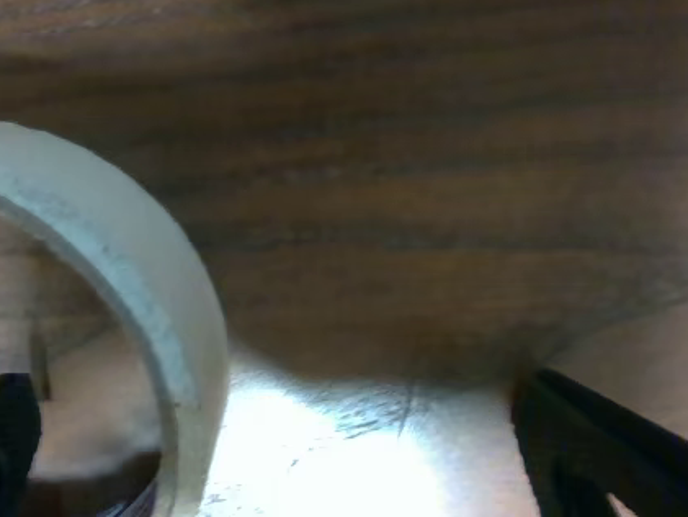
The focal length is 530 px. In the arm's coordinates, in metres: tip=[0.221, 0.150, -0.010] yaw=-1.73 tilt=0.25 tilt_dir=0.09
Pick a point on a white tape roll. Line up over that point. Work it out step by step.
White tape roll: at (71, 198)
Where the gripper would land: (275, 397)
Gap right in the image ≈ -0.025 m
Gap up in the image ≈ 0.042 m
Image right, in the arm's axes = (cos(yaw), sin(yaw)) = (cos(-1.73), sin(-1.73)) = (-0.159, -0.987)
Image up, in the arm's axes = (-sin(yaw), cos(yaw)) = (0.987, -0.159)
Move = gap right × image right + gap up × image up = -0.025 × (-0.159, -0.987) + 0.042 × (0.987, -0.159) = (0.045, 0.018) m
New position = tip + move = (0.221, 0.150) + (0.045, 0.018) = (0.266, 0.168) m
Length of the move = √(0.045² + 0.018²) = 0.048 m
Lined up to begin with (within 0.02 m)? 0.048 ≥ 0.02, so no
